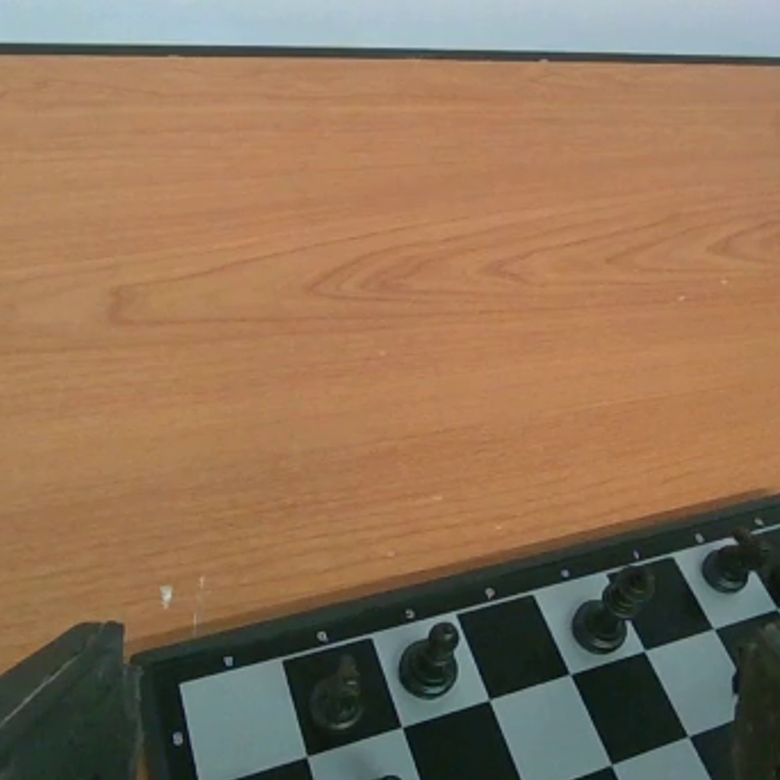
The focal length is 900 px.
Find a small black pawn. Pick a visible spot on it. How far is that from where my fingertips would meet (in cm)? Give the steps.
Where the fingertips would meet: pixel (438, 684), depth: about 9.5 cm
Small black pawn: pixel (598, 628), depth: about 31.6 cm
Ahead = object depth - fingertip depth = 31.6 - 9.5 = 22.1 cm
Right of the fingertips: about 6.0 cm
Down from the fingertips: about 6.1 cm
Straight-line distance = sqrt(ahead^2 + right^2 + down^2) = sqrt(22.1^2 + 6.0^2 + 6.1^2) = 23.7 cm
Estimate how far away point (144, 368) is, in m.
0.376
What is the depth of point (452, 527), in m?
0.357
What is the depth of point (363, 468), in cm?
36.7
